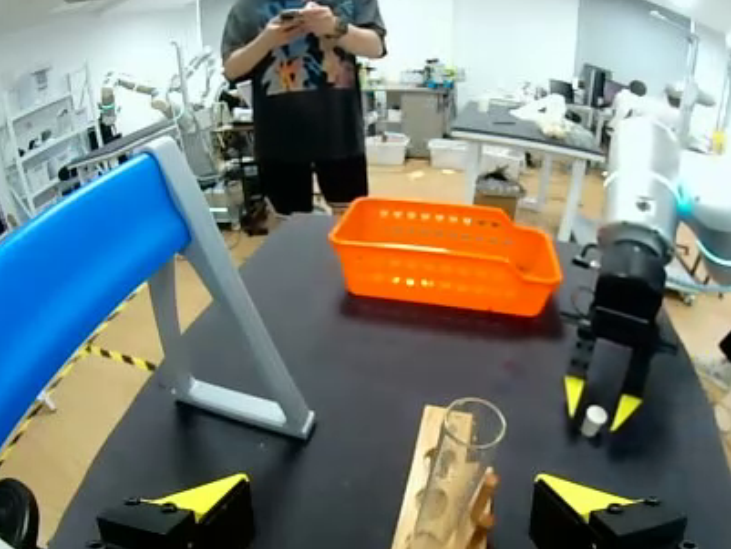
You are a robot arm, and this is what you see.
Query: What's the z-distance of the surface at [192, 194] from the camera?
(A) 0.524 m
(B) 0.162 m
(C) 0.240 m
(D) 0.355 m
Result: (C) 0.240 m
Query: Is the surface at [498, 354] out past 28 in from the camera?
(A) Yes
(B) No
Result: (B) No
